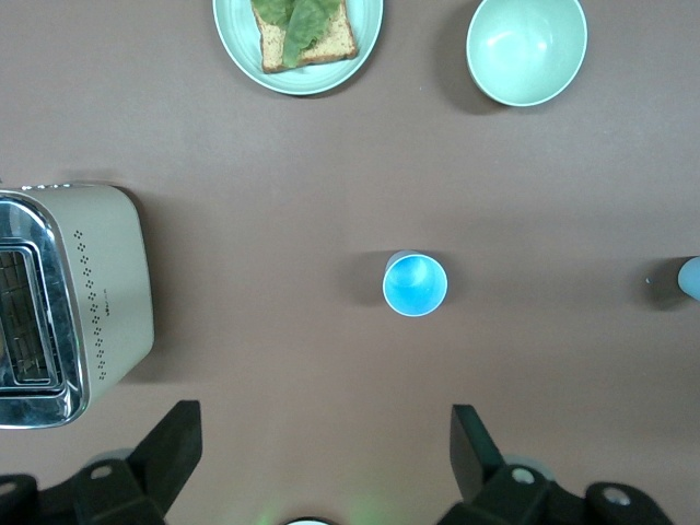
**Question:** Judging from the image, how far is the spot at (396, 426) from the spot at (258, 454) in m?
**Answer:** 0.219 m

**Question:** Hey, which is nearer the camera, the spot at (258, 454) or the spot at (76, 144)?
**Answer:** The spot at (76, 144), it seems.

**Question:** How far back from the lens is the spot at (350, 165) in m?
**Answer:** The depth is 0.557 m.

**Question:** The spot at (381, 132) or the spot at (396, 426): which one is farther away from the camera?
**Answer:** The farther one is the spot at (396, 426).

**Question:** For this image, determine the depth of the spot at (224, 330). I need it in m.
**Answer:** I'd estimate 0.610 m.

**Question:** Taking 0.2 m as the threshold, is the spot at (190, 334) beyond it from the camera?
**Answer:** Yep.

